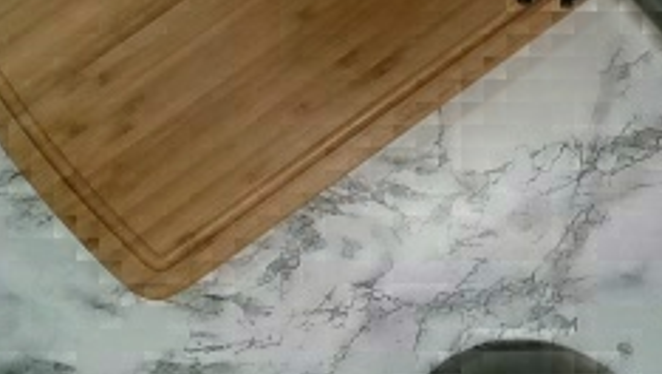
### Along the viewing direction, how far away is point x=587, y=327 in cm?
50.4

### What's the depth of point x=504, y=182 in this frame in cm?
50.7

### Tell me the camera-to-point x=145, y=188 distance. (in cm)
51.2

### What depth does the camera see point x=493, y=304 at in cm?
50.9

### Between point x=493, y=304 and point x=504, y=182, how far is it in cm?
7.1

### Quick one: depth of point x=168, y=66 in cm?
50.8

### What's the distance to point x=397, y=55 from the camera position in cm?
49.4

